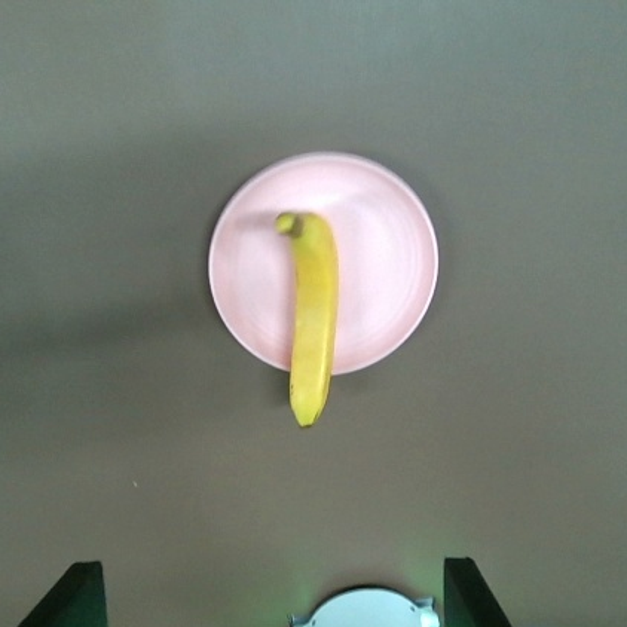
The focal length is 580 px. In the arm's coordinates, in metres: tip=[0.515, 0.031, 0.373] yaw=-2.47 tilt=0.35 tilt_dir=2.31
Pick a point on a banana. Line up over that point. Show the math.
Banana: pixel (306, 229)
Where the gripper would land: (284, 233)
Gap right in the picture ≈ 0.019 m
Gap up in the picture ≈ 0.012 m
Picture right, in the arm's axes = (cos(yaw), sin(yaw)) = (cos(-2.47), sin(-2.47)) = (-0.783, -0.622)
Picture up, in the arm's axes = (-sin(yaw), cos(yaw)) = (0.622, -0.783)
Move = gap right · picture right + gap up · picture up = 0.019 · (-0.783, -0.622) + 0.012 · (0.622, -0.783) = (-0.007, -0.021) m
Goal = tip + move = (0.515, 0.031) + (-0.007, -0.021) = (0.508, 0.010) m
Length of the move = √((-0.007)² + (-0.021)²) = 0.022 m
Lined up before moving (within 0.02 m)? 0.022 ≥ 0.02, so no
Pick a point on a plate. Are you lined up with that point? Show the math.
Plate: pixel (384, 231)
Where the gripper would land: (284, 233)
Gap right in the picture ≈ 0.086 m
Gap up in the picture ≈ 0.001 m
Picture right, in the arm's axes = (cos(yaw), sin(yaw)) = (cos(-2.47), sin(-2.47)) = (-0.783, -0.622)
Picture up, in the arm's axes = (-sin(yaw), cos(yaw)) = (0.622, -0.783)
Move = gap right · picture right + gap up · picture up = 0.086 · (-0.783, -0.622) + 0.001 · (0.622, -0.783) = (-0.067, -0.054) m
Goal = tip + move = (0.515, 0.031) + (-0.067, -0.054) = (0.448, -0.023) m
Length of the move = √((-0.067)² + (-0.054)²) = 0.086 m
Lined up (within 0.02 m)? 0.086 ≥ 0.02, so no
